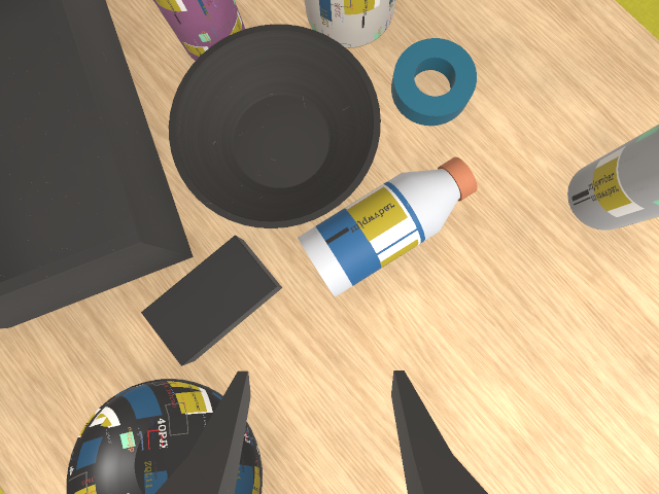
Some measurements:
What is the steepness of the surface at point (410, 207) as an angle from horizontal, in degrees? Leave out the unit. 5
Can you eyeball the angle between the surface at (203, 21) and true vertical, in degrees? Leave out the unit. 0
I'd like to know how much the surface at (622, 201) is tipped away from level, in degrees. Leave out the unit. 90
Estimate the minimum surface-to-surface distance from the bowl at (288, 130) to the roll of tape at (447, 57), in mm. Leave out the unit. 28
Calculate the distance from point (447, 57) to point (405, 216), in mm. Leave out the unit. 142
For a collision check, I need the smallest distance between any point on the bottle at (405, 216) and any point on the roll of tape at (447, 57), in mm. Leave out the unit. 37
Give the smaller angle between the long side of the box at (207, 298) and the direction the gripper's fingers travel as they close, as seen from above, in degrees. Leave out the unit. 40
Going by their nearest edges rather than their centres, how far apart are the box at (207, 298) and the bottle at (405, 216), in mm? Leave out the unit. 32
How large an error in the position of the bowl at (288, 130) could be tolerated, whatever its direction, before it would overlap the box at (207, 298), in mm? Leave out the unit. 14
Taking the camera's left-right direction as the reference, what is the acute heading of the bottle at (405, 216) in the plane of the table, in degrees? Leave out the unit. 32
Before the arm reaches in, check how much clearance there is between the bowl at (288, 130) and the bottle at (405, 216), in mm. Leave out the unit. 5
